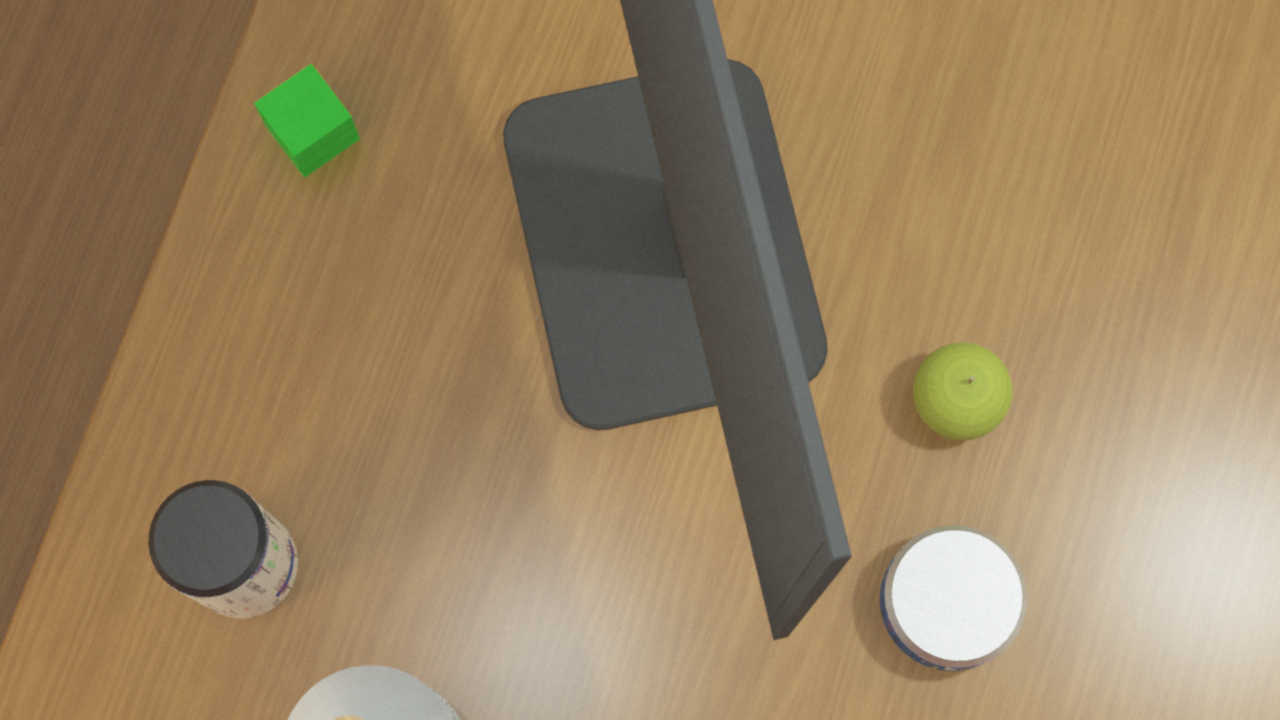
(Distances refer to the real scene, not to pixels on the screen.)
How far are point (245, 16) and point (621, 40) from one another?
3.110 ft

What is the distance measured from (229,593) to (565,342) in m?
0.27

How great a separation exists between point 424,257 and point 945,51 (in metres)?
0.36

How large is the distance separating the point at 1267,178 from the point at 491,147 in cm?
49.6

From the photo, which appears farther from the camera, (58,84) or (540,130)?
(58,84)

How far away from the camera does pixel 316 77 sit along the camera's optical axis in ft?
4.31

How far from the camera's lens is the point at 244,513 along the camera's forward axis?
1.17 meters

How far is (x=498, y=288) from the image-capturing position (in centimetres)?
132.9

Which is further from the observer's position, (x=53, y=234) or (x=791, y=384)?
(x=53, y=234)

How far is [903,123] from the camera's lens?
53.33 inches

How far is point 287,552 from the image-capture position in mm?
1246

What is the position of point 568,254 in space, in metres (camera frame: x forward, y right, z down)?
(1.324, -0.045, -0.066)

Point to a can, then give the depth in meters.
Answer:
[222,549], 1.169 meters

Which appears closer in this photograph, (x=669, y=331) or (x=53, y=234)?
(x=669, y=331)

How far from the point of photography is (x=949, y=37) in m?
1.37

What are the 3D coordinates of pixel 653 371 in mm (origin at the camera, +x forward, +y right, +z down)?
(1307, 8, 7)

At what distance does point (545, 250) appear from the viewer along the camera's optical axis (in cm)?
132.4

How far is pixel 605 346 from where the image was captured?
4.300 feet

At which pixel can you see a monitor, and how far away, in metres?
[641,288], 1.319 metres
